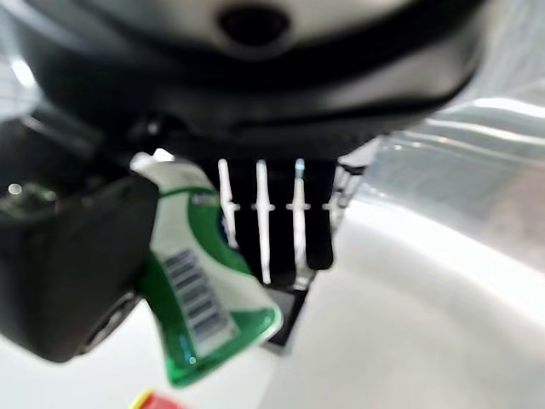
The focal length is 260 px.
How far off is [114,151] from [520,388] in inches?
11.49

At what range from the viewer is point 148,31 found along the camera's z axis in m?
0.046

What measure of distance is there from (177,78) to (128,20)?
12mm

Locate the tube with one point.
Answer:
[200,289]

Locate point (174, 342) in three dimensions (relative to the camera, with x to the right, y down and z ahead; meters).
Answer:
(-0.027, 0.036, 0.073)

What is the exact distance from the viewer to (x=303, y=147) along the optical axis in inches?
2.84

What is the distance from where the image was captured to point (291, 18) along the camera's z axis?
46 mm

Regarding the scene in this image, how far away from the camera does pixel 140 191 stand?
0.210 feet

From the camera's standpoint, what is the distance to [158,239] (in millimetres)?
81

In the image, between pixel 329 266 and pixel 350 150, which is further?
pixel 329 266

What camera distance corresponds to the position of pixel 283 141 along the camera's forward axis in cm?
6.8

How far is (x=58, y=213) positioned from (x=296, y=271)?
93 mm

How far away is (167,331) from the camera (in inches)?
2.89

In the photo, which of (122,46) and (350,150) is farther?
(350,150)

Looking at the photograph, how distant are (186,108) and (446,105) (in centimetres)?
6.3

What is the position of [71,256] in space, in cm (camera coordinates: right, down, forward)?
(-4.1, 0.9, 5.3)

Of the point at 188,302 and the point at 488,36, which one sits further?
the point at 188,302

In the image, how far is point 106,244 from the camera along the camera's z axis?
6.0cm
